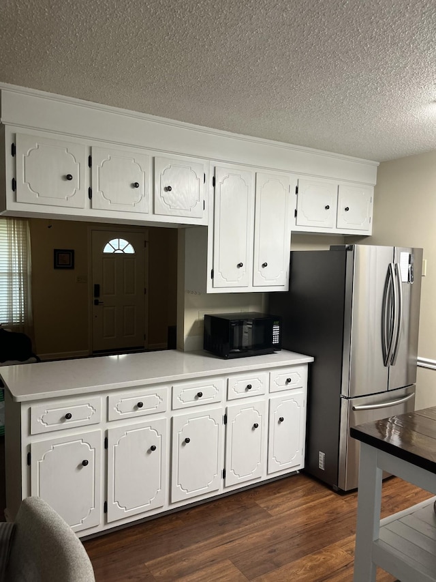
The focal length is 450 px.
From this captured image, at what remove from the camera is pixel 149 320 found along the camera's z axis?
23.4ft

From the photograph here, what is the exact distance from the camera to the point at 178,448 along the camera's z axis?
273 cm

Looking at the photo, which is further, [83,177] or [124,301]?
[124,301]

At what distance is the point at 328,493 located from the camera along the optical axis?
10.2 ft

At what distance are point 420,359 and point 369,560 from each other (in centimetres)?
197

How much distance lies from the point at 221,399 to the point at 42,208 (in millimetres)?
1587

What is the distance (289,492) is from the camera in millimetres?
3111

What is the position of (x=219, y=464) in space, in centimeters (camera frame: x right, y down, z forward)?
(1, 113, 291)

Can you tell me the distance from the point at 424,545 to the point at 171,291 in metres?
5.56

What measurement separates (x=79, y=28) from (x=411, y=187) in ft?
9.34

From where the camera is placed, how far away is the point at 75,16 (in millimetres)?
1632

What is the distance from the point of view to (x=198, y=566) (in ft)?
7.68

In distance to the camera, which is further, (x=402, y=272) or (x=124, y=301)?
(x=124, y=301)

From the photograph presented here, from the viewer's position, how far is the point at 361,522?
2.01m

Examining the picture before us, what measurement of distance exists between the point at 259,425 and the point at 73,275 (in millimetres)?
4377

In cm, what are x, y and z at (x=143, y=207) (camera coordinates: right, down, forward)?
(-46, -52, 277)

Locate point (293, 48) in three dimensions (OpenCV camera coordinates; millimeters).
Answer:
(313, -997, 1844)

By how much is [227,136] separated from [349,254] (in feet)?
3.80

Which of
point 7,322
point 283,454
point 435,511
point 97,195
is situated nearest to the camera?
point 435,511

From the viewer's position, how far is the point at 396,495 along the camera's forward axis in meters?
3.10

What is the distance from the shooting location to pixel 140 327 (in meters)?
7.10

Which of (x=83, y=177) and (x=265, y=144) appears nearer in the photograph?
(x=83, y=177)

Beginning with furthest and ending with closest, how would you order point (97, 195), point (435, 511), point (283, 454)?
point (283, 454) → point (97, 195) → point (435, 511)
